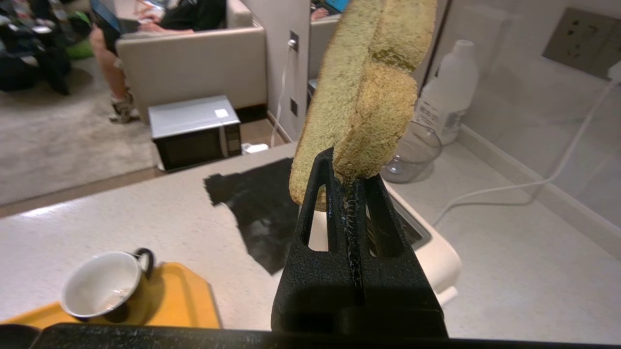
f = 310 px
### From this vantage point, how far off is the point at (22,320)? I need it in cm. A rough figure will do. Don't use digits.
forty-three centimetres

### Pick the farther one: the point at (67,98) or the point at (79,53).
the point at (79,53)

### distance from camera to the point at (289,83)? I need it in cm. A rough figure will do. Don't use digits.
one hundred seventy-eight centimetres

